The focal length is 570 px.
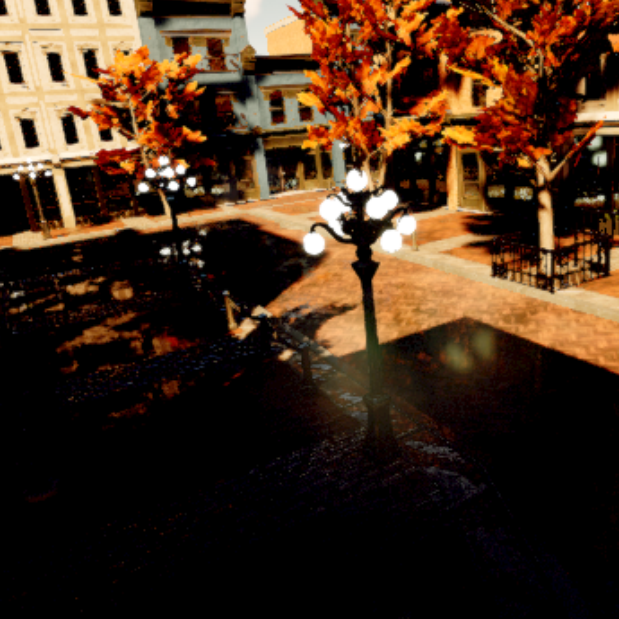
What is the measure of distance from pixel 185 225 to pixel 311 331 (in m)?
17.9

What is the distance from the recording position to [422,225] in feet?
71.9

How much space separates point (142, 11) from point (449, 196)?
720 inches

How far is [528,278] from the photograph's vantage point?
13.8 m

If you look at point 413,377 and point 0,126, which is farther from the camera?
point 0,126

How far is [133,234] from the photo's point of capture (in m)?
27.9

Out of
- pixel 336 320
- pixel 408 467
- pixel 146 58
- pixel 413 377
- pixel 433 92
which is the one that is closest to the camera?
pixel 408 467

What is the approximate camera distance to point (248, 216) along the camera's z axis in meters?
29.6

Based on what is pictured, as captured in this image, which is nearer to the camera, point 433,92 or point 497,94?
point 497,94

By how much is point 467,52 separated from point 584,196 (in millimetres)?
8795

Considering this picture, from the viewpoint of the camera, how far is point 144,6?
95.7 ft

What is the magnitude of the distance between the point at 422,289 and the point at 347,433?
713cm

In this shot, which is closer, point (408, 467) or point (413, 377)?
point (408, 467)

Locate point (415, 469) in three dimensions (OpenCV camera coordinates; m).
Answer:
(1.36, 1.98, 7.19)

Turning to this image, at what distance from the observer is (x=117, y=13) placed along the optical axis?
97.3 ft

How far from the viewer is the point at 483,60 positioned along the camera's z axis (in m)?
12.3

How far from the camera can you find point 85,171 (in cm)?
3091

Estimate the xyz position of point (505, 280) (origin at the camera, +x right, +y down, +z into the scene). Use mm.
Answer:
(4955, -741, 13913)

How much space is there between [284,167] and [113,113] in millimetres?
10471

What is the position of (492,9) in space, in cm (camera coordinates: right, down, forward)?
(431, -703, 1266)

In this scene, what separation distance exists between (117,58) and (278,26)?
14.6 metres

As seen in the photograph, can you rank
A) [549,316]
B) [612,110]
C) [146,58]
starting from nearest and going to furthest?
[549,316], [612,110], [146,58]

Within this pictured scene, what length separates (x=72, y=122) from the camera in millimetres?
30130
